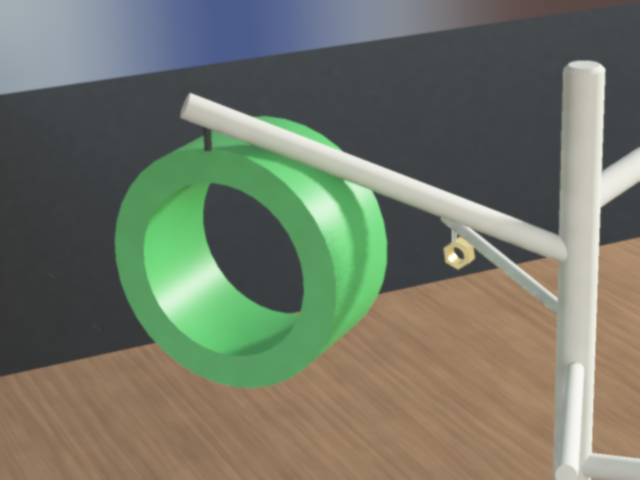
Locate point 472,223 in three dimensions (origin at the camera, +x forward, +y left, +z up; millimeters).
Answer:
(638, -63, 7)

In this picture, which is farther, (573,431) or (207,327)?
(207,327)

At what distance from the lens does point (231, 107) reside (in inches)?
189.77

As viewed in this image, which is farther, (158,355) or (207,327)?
(158,355)

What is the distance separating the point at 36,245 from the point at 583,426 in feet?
10.362

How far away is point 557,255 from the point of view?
0.648 metres

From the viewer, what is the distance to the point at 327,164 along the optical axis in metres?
0.620

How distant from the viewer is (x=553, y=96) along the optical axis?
15.822ft

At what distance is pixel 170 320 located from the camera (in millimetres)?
655

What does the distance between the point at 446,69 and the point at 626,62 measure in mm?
607

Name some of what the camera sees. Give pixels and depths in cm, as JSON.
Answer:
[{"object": "nut", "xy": [451, 256], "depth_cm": 75.9}]

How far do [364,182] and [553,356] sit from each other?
63.6 centimetres

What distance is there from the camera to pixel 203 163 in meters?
0.620

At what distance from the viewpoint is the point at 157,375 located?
121.8cm

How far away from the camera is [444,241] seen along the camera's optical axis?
12.036 ft

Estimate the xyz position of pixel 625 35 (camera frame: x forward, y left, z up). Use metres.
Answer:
(5.546, -1.099, 0.736)

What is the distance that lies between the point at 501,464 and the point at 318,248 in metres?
0.501

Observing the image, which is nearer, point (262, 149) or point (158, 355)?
point (262, 149)
